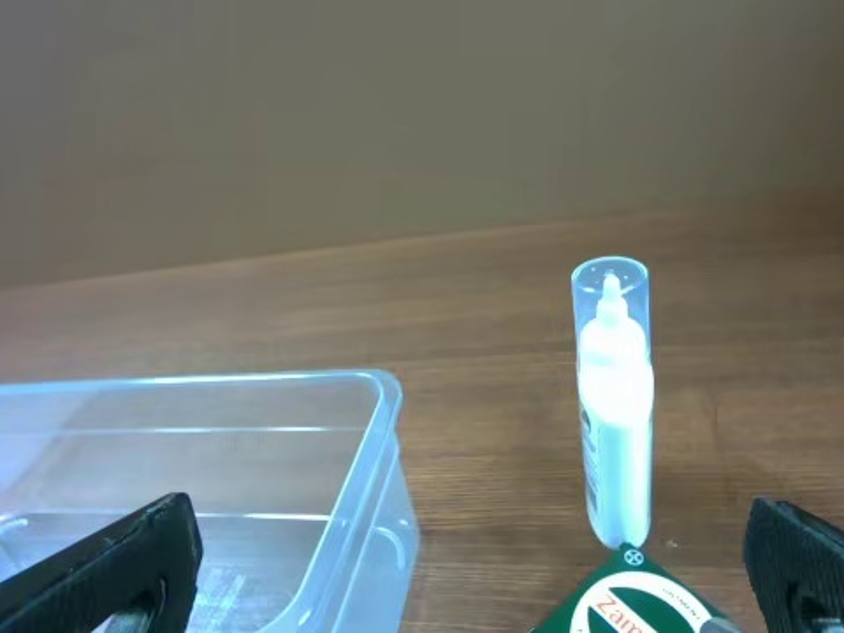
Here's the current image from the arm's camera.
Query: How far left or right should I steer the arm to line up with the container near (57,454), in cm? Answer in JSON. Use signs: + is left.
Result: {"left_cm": 24.8}
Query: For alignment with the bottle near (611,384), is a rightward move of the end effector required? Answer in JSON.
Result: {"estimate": true}
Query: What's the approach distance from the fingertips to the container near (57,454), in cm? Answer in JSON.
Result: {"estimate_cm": 18.8}
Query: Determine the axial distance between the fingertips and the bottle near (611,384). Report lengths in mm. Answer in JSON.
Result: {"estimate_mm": 114}
